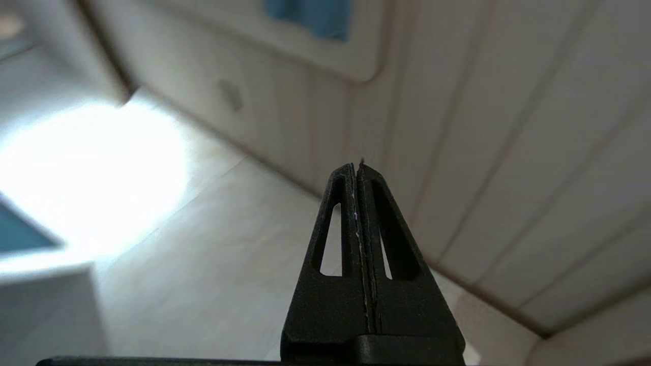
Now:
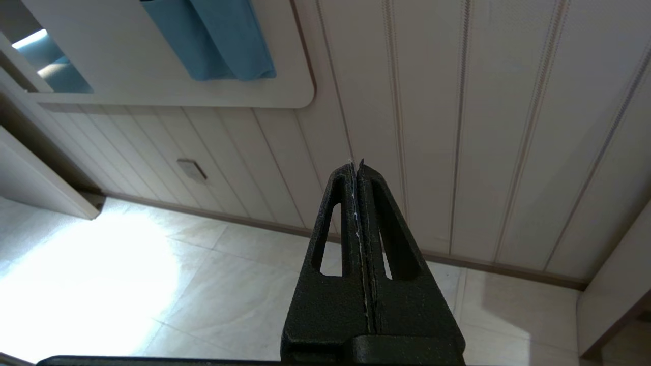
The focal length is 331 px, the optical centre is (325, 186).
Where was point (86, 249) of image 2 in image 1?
[107, 132]
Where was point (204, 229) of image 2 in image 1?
[222, 153]
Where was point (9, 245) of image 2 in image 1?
[38, 102]
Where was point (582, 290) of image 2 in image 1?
[543, 337]
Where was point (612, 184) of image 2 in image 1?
[617, 263]
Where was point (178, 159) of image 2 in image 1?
[220, 81]
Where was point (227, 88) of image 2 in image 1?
[294, 35]
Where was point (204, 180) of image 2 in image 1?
[237, 109]
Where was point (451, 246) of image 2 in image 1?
[443, 257]
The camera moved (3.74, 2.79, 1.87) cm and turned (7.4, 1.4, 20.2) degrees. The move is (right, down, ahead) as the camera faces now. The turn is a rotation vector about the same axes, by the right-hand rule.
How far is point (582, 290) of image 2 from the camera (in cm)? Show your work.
Match in image 1: (543, 337)
Lens distortion: small
With the camera's turn undone = (543, 337) rotated by (-7.4, -1.4, -20.2) degrees = (590, 299)
Parallax in y = 299 - 290 = 9 px, too small to triangulate
Depth by eye ≈ 83.8 cm
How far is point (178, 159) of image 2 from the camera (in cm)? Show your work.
Match in image 1: (220, 81)
Lens distortion: small
With the camera's turn undone = (220, 81) rotated by (-7.4, -1.4, -20.2) degrees = (192, 168)
Parallax in x = 192 - 178 = 14 px
Pixels from centre = 192 - 325 = -133 px
Depth = (focal length · move right - pixels from centre · move ahead) / parallax = (331 · 3.74 - (-133) · 1.87) / 14 = (1237.94 - (-248.71)) / 14 = 1486.65 / 14 = 106.2 cm
